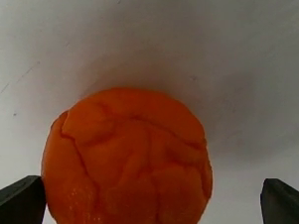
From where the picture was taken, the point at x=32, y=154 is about 203 millimetres away.
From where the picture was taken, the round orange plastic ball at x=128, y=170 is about 131 millimetres away.
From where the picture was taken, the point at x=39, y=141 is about 195 millimetres away.
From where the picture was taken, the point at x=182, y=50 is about 149 millimetres away.
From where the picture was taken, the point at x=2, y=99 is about 176 millimetres away.
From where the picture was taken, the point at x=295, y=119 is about 171 millimetres away.
